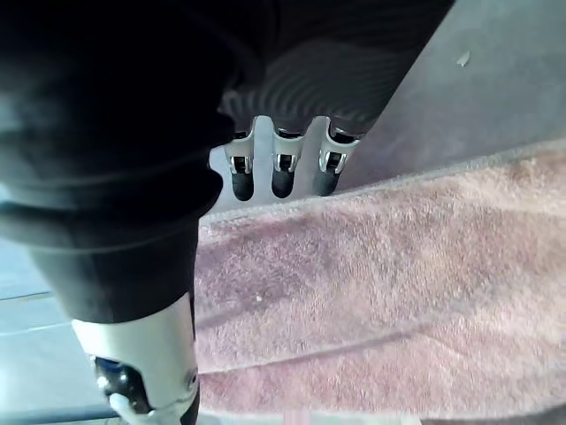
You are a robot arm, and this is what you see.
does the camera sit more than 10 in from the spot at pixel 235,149 No.
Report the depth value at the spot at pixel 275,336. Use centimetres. About 22.4 cm.
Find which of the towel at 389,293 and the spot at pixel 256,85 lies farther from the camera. The towel at 389,293 is further.
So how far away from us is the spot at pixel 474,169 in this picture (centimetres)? Approximately 19.9 cm.
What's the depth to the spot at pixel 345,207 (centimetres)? 20.6 cm or so.
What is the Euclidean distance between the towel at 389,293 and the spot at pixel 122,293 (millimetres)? Around 194 mm, point to point.
